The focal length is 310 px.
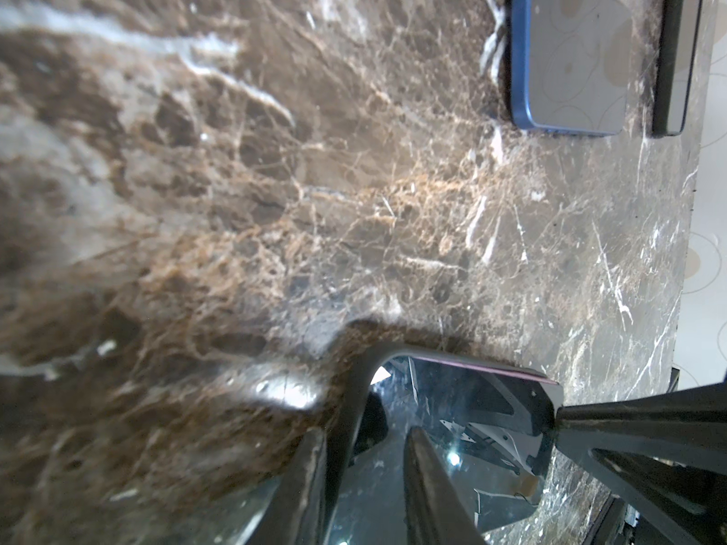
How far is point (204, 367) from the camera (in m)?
0.076

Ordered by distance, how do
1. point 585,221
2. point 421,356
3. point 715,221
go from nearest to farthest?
1. point 421,356
2. point 585,221
3. point 715,221

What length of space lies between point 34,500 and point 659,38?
0.451 metres

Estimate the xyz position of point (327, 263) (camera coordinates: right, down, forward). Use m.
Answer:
(-0.011, -0.003, 0.094)

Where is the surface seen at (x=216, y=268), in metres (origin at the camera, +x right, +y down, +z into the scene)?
(-0.036, -0.001, 0.075)

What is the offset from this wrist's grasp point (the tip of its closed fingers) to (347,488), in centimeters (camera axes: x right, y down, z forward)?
(-0.4, 1.2, 0.1)

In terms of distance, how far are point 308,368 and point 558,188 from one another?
17.6 centimetres

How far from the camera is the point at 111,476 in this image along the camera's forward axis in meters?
0.067

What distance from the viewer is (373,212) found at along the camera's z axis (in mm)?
102

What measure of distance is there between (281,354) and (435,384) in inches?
2.42

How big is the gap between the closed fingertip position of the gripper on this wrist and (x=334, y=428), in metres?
0.012

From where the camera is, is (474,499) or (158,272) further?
(474,499)

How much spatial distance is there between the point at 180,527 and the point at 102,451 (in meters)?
0.028

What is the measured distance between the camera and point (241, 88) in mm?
74

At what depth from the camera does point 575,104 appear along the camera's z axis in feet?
0.547

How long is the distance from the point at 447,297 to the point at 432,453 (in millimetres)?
63

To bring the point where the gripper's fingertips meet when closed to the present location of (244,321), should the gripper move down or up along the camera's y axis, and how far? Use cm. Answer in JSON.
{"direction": "up", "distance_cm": 3.9}

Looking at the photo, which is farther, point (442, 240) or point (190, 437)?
point (442, 240)

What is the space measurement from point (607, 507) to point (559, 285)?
312mm

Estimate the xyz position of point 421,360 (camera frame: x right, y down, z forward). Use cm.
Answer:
(2.1, 3.0, 10.9)

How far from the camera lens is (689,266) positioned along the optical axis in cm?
51.0

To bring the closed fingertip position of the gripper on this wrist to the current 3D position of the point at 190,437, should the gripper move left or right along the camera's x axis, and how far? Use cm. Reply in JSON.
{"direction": "left", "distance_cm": 4.2}

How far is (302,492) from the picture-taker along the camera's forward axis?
0.069 meters

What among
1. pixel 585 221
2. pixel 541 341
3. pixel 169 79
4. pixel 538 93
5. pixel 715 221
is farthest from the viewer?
pixel 715 221

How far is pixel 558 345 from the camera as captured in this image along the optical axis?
208 millimetres

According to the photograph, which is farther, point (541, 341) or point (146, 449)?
point (541, 341)

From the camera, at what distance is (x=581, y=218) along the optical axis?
20.8cm
